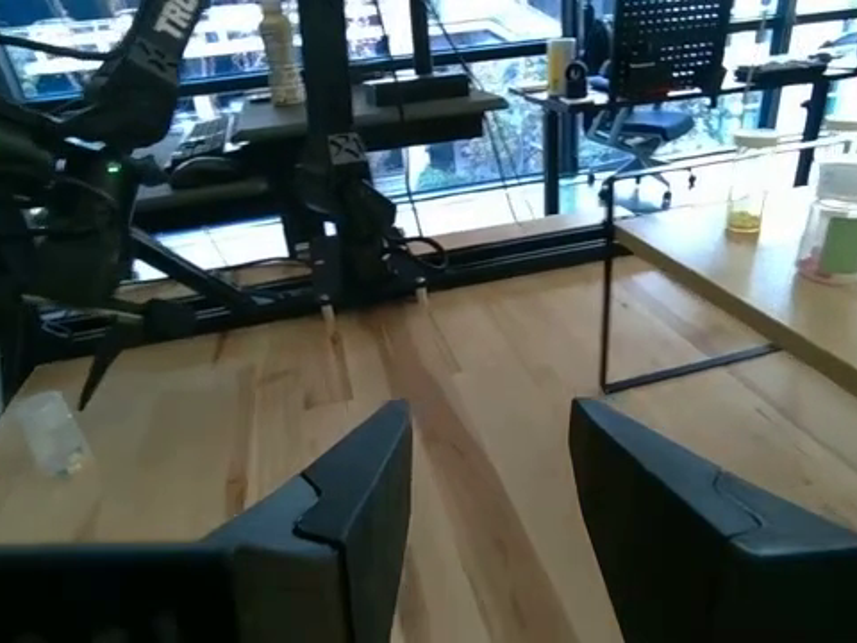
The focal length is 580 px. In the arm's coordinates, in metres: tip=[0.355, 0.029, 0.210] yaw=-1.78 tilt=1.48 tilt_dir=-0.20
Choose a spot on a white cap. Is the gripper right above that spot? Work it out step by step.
White cap: at (852, 175)
Where the gripper would land: below the picture
Gap right in the picture ≈ 0.189 m
Gap up in the picture ≈ 0.197 m
Picture right, in the arm's axes = (cos(yaw), sin(yaw)) = (cos(-1.78), sin(-1.78)) = (-0.208, -0.978)
Picture up, in the arm's axes = (-sin(yaw), cos(yaw)) = (0.978, -0.208)
Move = gap right · picture right + gap up · picture up = 0.189 · (-0.208, -0.978) + 0.197 · (0.978, -0.208) = (0.153, -0.226) m
Target = tip + move = (0.355, 0.029) + (0.153, -0.226) = (0.508, -0.197) m
Length of the move = √(0.153² + (-0.226)²) = 0.273 m
Lined up (within 0.02 m)? 0.273 ≥ 0.02, so no
